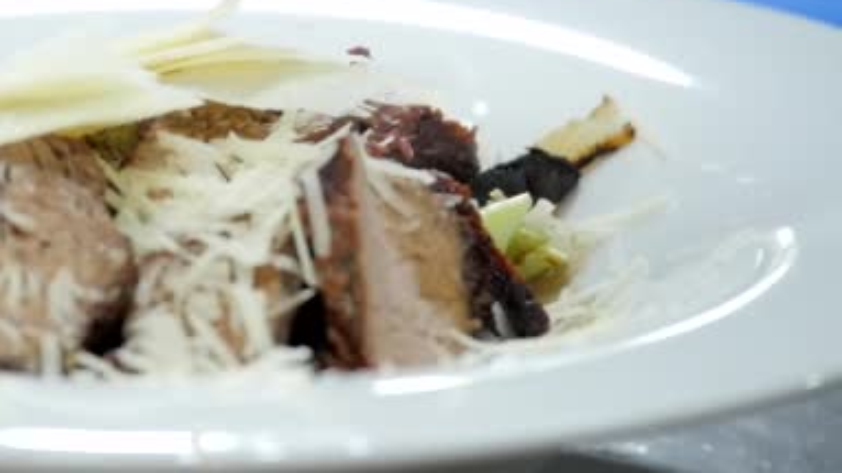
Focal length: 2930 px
the meat slice with char seen at [410, 269], width
Answer in a sentence. The width across the meat slice with char seen at [410, 269] works out to 0.037m.
What's the distance between the meat slice with char seen at [410, 269] and the dark roasted vegetable seen at [528, 177]? Answer in a sentence. From the meat slice with char seen at [410, 269] to the dark roasted vegetable seen at [528, 177] it is 0.078m.
Give me the range from the camera to the meat slice with char seen at [410, 269]. Answer in a sentence. The meat slice with char seen at [410, 269] lies at roughly 0.516m from the camera.
